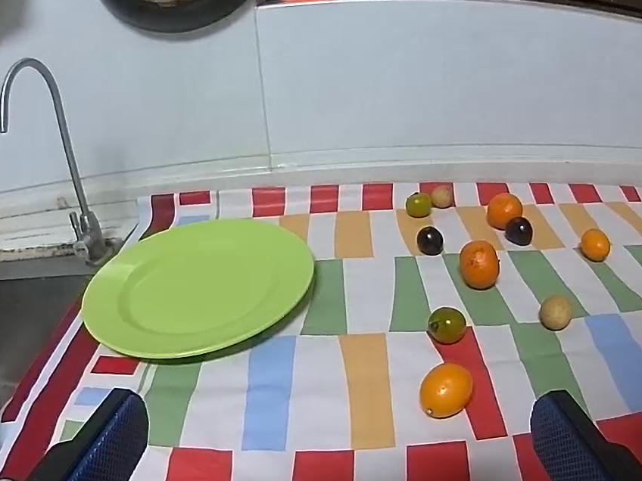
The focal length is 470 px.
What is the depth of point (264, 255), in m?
0.459
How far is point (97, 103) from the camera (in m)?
0.523
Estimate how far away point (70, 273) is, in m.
0.508
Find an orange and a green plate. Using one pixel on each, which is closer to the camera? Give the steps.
Orange: pixel (447, 387), depth ≈ 28.2 cm
Green plate: pixel (199, 288), depth ≈ 42.4 cm
Comparison: 28.2 < 42.4
Answer: orange
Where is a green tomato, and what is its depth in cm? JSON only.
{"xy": [447, 326], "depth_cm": 34.0}
